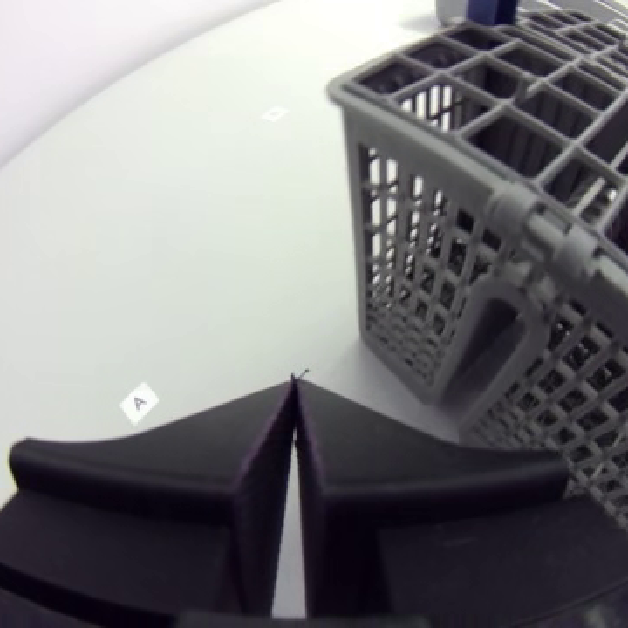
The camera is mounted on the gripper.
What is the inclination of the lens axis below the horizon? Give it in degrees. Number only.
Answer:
60
